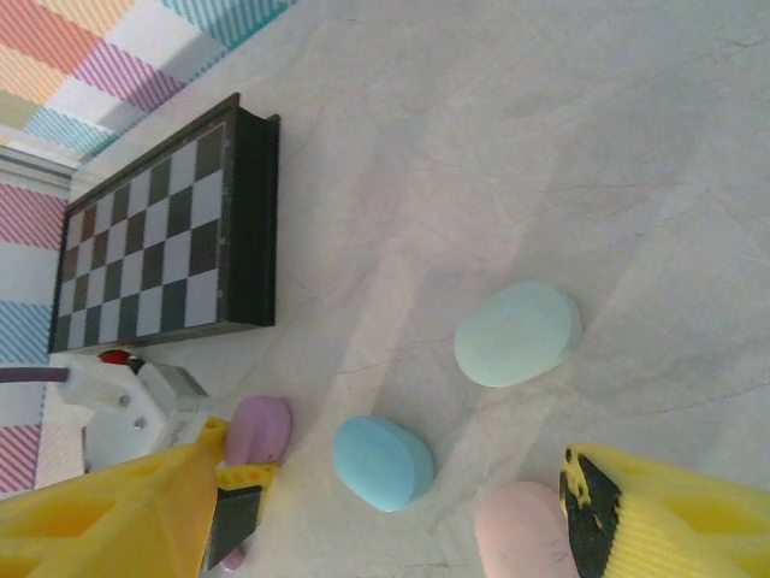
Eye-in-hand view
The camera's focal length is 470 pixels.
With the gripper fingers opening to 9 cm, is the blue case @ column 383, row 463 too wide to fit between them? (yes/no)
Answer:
No.
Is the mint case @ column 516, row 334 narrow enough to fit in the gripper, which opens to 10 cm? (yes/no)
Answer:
Yes.
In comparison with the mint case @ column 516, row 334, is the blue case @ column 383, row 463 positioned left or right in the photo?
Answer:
Left.
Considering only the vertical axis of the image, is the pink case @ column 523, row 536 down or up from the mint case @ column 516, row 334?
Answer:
Down.
